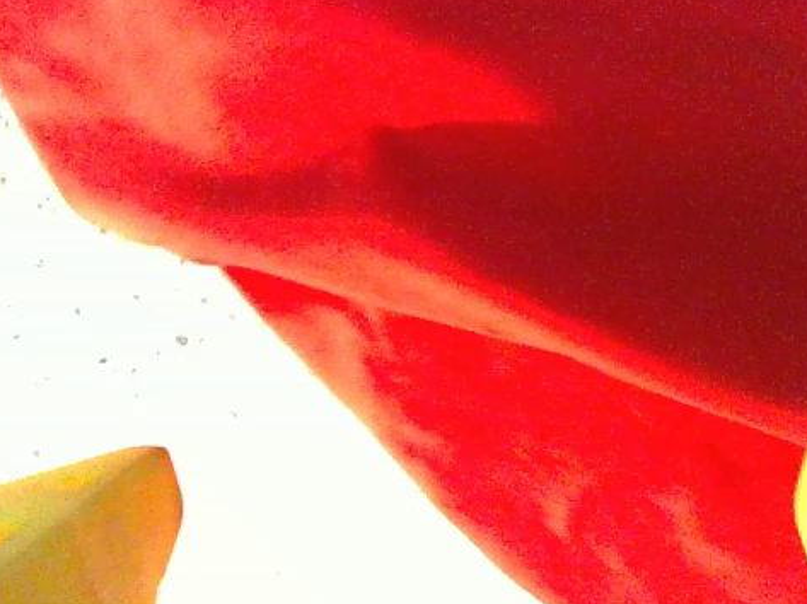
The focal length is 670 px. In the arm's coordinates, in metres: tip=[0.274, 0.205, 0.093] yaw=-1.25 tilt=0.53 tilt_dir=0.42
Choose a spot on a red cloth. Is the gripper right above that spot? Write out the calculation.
Red cloth: at (594, 132)
Spot straight below the gripper: (502, 393)
Offset right in the image ≈ 0.021 m
Offset up in the image ≈ 0.059 m
Image right, in the arm's axes = (cos(yaw), sin(yaw)) = (cos(-1.25), sin(-1.25)) = (0.315, -0.949)
Image up, in the arm's axes = (-sin(yaw), cos(yaw)) = (0.949, 0.315)
Move = offset right · image right + offset up · image up = 0.021 · (0.315, -0.949) + 0.059 · (0.949, 0.315) = (0.063, -0.001) m
Target = tip + move = (0.274, 0.205) + (0.063, -0.001) = (0.337, 0.204) m
Distance to move = √(0.063² + (-0.001)²) = 0.063 m
Lined up (within 0.02 m)? 0.063 ≥ 0.02, so no
